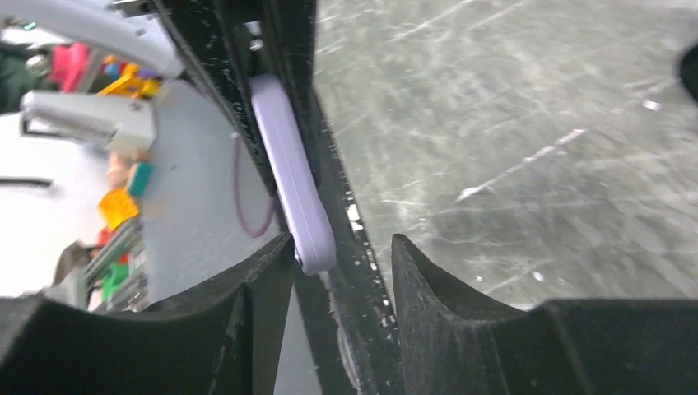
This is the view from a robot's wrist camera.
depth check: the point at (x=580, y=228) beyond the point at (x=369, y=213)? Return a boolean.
False

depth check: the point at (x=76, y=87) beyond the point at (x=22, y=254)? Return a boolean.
False

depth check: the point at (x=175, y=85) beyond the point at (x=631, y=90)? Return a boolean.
True

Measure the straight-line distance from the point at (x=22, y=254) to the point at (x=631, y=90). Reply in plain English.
Best guess: 105.1 in.

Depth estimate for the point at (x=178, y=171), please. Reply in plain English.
Maybe 26.1 in.

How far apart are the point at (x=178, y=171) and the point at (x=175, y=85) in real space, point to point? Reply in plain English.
That's roughly 7.7 in.

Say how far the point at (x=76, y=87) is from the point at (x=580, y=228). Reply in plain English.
Around 53.4 in.

